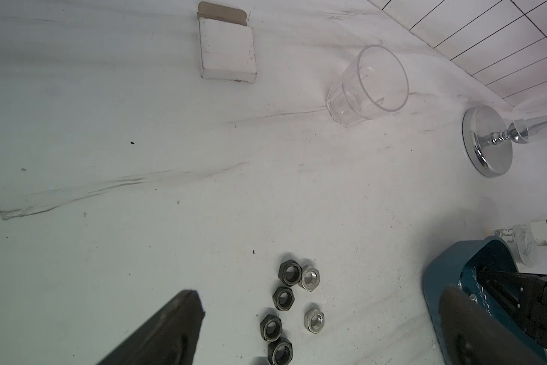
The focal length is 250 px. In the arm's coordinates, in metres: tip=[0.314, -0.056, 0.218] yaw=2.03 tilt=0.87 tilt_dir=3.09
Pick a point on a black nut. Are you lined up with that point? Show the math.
Black nut: pixel (289, 273)
Where the gripper would land if lowered vertically: (213, 253)
Gap right in the picture: about 0.086 m
Gap up in the picture: about -0.025 m
Picture right, in the arm's axes = (cos(yaw), sin(yaw)) = (cos(2.03), sin(2.03)) = (-0.443, 0.896)
Picture up, in the arm's axes = (-sin(yaw), cos(yaw)) = (-0.896, -0.443)
Move = gap right * picture right + gap up * picture up = 0.086 * (-0.443, 0.896) + (-0.025) * (-0.896, -0.443) = (-0.016, 0.088) m
New position = tip + move = (0.314, -0.056) + (-0.016, 0.088) = (0.298, 0.032) m
Length of the move = sqrt((-0.016)^2 + 0.088^2) = 0.089 m
Lined up (within 0.02 m)? 0.089 >= 0.02, so no
